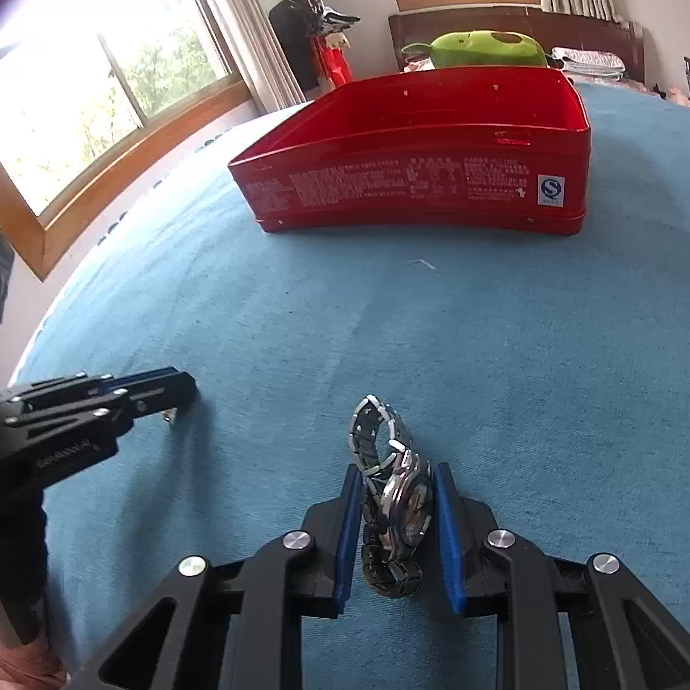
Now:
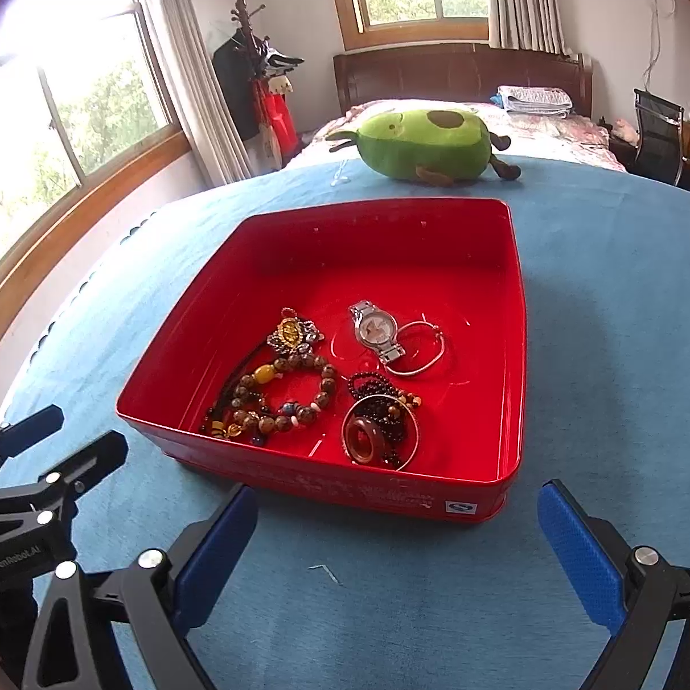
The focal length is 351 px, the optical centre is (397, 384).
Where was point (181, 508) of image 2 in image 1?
[268, 254]
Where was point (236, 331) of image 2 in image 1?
hidden
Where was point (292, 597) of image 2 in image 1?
[384, 287]
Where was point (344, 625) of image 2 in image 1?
[441, 303]
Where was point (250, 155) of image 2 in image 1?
hidden
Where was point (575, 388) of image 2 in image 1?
[631, 180]
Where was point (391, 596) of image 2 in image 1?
[492, 277]
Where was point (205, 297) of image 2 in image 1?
[310, 124]
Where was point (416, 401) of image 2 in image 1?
hidden
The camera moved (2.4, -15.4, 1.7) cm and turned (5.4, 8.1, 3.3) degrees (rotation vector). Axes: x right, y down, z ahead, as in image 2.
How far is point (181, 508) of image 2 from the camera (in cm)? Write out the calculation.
Match in image 1: (268, 254)
Lens distortion: too large to triangulate
Depth by eye ≈ 20.4 cm
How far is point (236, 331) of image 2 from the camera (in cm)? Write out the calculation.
Match in image 1: hidden, so can't triangulate
Depth by eye ≈ 29.8 cm
